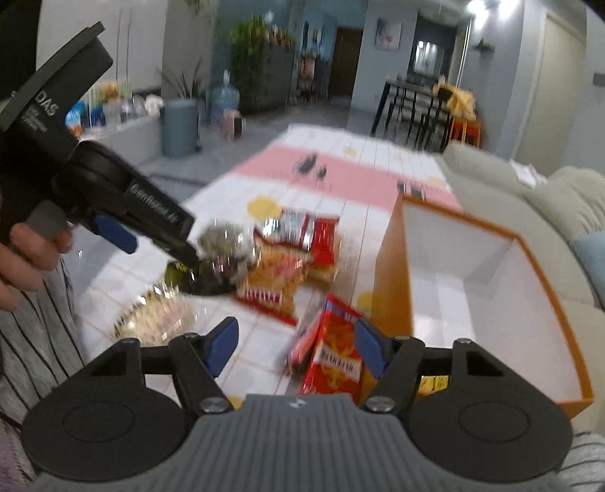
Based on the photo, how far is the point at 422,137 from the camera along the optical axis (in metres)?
3.358

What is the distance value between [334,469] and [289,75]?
14.621 ft

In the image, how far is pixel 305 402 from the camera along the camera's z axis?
5.7 cm

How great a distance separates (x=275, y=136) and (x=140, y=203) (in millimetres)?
2514

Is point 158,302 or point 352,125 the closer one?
point 158,302

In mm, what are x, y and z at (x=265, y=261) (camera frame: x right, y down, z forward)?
(-35, 5, 307)

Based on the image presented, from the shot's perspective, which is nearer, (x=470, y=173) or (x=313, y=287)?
(x=313, y=287)

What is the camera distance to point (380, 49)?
152.66 inches

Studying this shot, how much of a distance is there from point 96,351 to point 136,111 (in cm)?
189.5

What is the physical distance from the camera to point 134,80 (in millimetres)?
1489

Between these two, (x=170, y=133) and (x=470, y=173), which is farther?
(x=170, y=133)

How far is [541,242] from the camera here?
58.8cm

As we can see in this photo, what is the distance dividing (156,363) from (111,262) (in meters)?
0.348

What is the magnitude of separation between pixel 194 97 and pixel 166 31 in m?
0.658

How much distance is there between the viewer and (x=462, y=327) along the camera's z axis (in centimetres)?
33.4

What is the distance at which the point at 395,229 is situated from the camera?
1.087 feet

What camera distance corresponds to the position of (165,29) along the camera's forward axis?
1.488 meters

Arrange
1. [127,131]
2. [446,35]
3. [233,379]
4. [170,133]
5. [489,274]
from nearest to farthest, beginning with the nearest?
[233,379]
[489,274]
[127,131]
[170,133]
[446,35]

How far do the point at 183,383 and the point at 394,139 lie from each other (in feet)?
12.061

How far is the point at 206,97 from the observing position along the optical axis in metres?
2.446

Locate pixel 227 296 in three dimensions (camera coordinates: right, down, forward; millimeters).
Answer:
(-85, 48, 331)

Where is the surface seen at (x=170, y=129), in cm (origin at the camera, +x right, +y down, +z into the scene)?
(-86.5, -86.1, 164.9)

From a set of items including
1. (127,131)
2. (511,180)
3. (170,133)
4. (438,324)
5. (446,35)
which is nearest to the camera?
(438,324)
